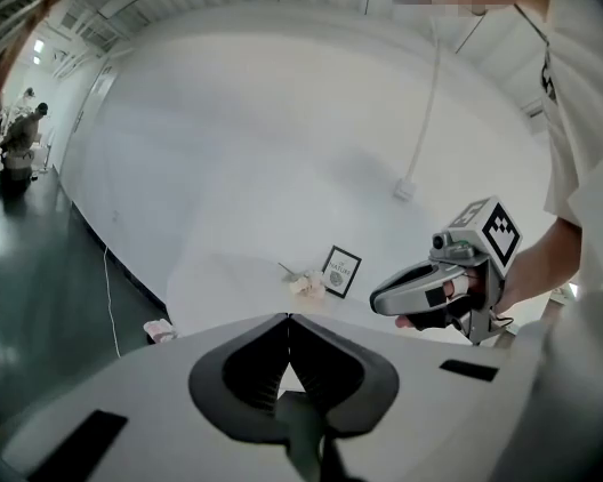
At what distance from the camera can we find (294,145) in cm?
79.0

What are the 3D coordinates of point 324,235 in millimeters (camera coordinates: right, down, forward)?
(113, -24, 824)

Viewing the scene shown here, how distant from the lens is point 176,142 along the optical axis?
84.7cm

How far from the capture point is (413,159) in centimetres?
74.0

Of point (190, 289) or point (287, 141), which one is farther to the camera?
point (287, 141)

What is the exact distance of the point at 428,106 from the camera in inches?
27.08

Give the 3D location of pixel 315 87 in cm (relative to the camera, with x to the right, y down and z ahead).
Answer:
(8.8, -83.7, 73.9)

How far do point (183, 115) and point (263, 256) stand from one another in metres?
1.070

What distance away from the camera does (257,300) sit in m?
0.473

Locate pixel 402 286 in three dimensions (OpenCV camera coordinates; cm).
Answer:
(10.9, 5.0, 17.1)

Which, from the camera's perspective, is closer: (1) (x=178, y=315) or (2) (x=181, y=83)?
(1) (x=178, y=315)

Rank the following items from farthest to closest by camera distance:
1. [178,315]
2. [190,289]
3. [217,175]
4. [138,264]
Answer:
1. [138,264]
2. [217,175]
3. [190,289]
4. [178,315]

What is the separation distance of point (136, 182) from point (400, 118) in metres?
1.761

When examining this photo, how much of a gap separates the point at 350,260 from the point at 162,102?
5.545 feet

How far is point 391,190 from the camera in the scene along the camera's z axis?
770 mm

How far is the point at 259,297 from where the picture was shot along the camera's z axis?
0.494 meters

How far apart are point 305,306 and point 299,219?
0.416 m

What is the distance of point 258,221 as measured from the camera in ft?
2.781

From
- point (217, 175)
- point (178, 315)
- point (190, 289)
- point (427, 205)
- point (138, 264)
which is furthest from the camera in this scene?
point (138, 264)

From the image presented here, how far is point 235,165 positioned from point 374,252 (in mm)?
841

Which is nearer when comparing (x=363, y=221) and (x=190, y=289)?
(x=190, y=289)

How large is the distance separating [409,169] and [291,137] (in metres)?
0.619

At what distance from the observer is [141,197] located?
91.4 cm
